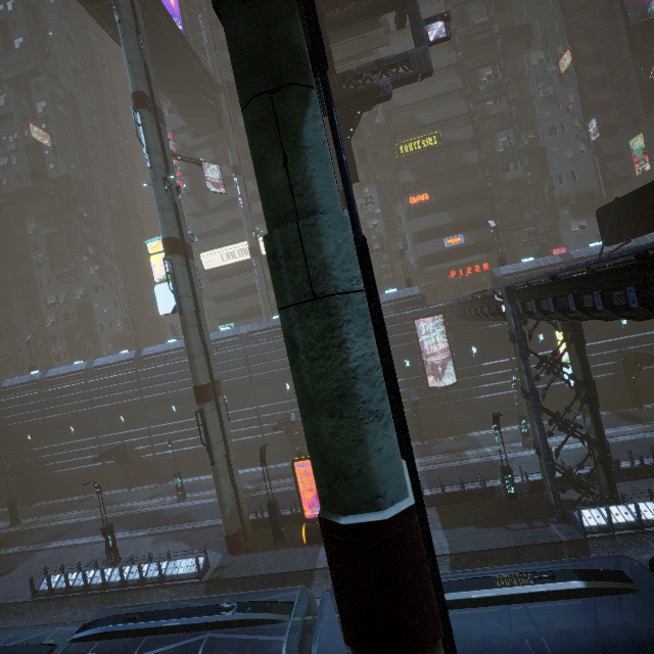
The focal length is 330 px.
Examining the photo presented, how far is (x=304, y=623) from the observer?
29.9ft

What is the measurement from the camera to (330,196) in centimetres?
272

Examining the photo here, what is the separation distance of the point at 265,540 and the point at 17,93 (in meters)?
70.8

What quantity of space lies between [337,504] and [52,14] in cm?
8133

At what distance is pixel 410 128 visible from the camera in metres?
39.1

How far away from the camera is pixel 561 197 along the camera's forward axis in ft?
130

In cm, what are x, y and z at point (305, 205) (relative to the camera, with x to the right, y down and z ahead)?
(-18, -99, 267)

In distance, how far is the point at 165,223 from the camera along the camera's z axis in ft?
64.0

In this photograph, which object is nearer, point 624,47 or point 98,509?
point 98,509

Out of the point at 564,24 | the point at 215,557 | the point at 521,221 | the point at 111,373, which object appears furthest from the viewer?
the point at 564,24

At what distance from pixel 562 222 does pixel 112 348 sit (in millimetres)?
64434

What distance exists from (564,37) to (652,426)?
4809cm

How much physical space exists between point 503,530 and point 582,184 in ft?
137

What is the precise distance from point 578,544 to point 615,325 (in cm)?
2101

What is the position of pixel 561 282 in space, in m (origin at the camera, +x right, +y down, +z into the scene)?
(8.17, -1.55, 11.39)

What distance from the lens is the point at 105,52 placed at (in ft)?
205

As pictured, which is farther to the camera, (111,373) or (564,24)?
(564,24)

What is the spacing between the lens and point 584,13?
1603 inches

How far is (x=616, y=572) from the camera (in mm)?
7430

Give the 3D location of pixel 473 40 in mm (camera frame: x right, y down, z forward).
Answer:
(18246, -35665, 40688)

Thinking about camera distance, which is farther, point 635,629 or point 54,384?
point 54,384

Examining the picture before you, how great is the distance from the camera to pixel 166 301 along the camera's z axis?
66.9ft

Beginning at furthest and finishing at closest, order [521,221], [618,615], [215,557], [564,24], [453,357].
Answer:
[564,24] > [521,221] > [453,357] > [215,557] > [618,615]
